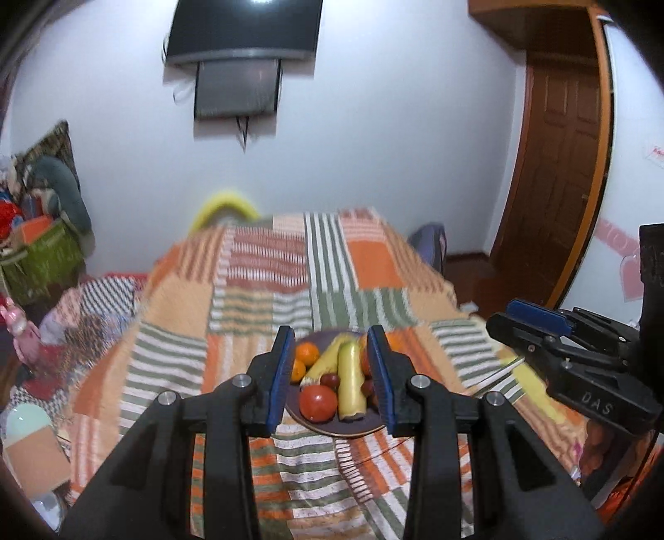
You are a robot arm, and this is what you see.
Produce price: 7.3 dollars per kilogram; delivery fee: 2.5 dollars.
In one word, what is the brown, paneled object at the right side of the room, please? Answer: Door
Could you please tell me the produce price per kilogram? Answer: 7.3 dollars per kilogram
What's the depth to the dark grape at pixel 330,379? I need it in m. Roughly is fine. Tell me briefly. Answer: Roughly 0.31 m.
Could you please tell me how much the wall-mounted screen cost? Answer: Sorry, the photo can't show that.
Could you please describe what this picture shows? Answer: A robot gripper is held over a bed with a patchwork cover, on which a round plate of fruits and vegetables rests, in a room with pale walls.
